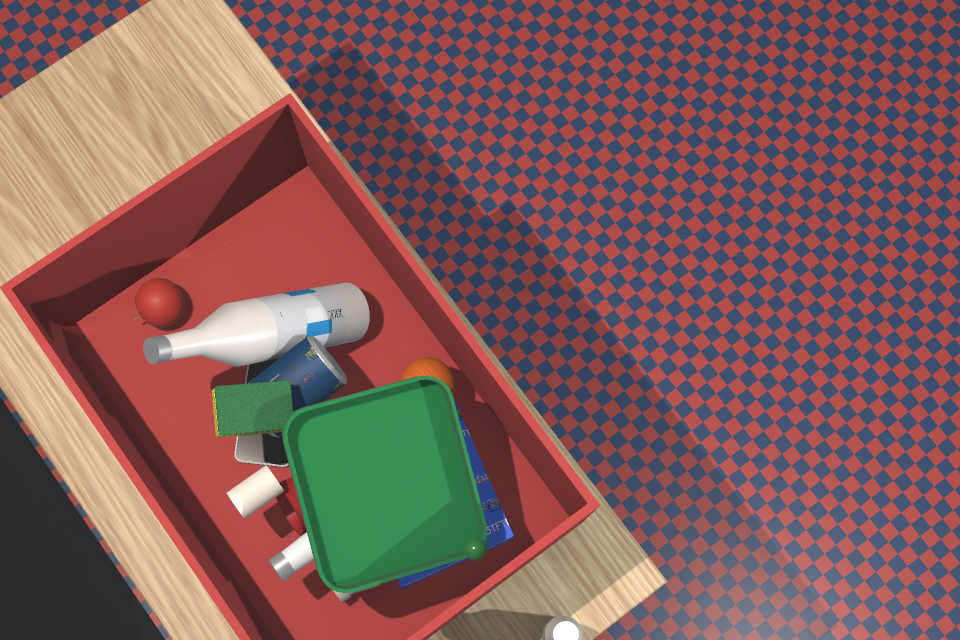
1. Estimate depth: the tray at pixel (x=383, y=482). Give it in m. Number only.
1.59
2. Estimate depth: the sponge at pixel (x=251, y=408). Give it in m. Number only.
1.57
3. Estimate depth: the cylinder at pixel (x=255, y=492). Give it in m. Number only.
1.59
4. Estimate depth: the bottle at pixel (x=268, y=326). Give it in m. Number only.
1.62
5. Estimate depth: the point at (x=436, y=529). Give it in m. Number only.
1.60
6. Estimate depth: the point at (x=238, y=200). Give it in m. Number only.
1.78
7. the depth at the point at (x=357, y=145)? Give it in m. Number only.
2.81
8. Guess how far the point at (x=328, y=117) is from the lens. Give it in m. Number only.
2.82
